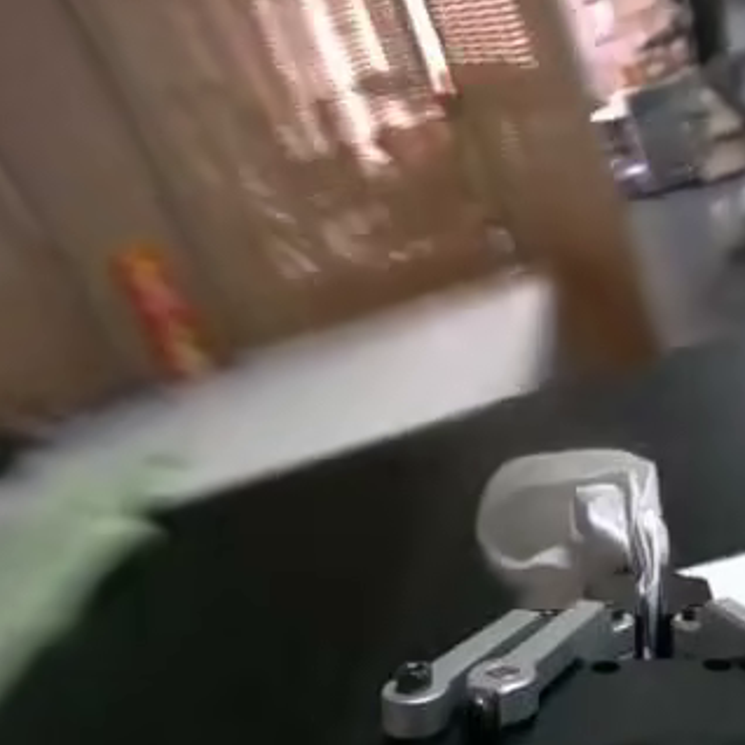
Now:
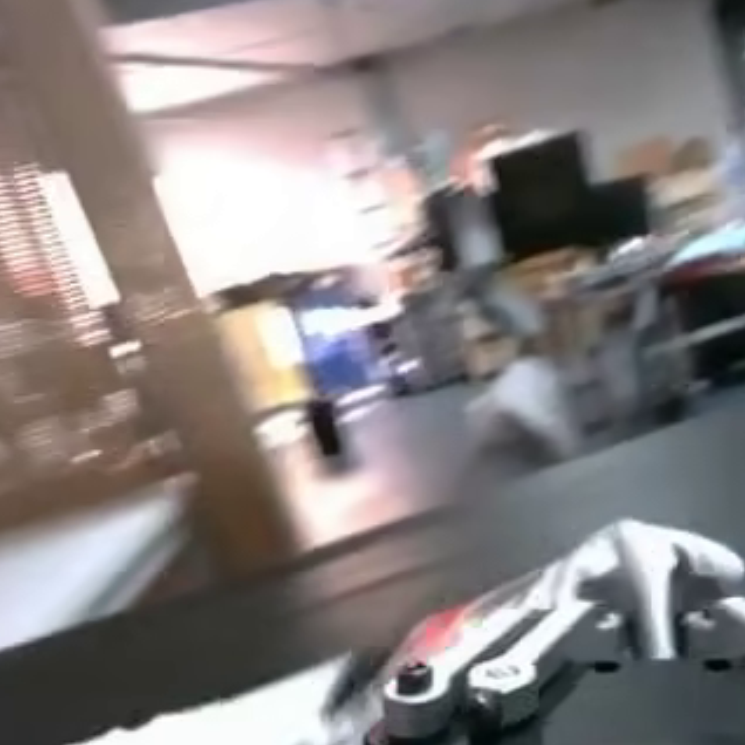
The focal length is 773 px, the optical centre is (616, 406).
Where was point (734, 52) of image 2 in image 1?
out of view
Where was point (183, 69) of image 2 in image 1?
out of view
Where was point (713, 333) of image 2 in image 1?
out of view
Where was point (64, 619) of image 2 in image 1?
[529, 378]
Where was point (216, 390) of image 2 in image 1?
[584, 173]
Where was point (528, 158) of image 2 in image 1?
out of view
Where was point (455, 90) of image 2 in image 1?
out of view
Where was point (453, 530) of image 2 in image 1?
out of view
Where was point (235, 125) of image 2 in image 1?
out of view
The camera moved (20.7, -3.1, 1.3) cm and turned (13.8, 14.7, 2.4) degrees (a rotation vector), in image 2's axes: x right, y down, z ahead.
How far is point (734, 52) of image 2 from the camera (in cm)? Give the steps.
Match in image 1: out of view, so can't triangulate
Depth ≈ 689.9 cm
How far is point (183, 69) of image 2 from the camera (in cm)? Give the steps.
Match in image 1: out of view, so can't triangulate
Depth ≈ 603.1 cm
